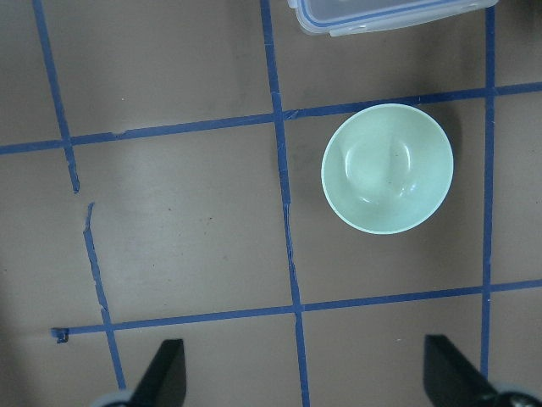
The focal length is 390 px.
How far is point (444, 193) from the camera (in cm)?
40.8
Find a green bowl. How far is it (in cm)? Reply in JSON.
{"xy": [388, 160], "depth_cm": 45.2}
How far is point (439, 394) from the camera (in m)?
0.132
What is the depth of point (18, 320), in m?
0.507
